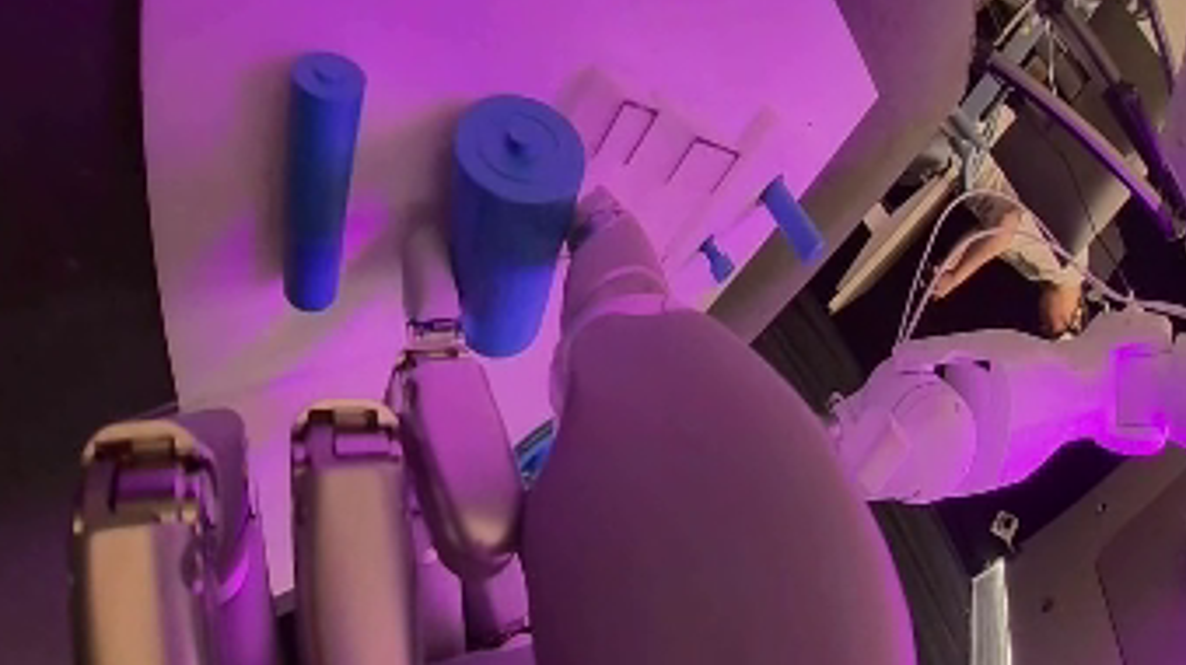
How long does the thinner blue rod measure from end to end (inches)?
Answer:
roughly 1.9 inches
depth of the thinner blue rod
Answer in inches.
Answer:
roughly 3.3 inches
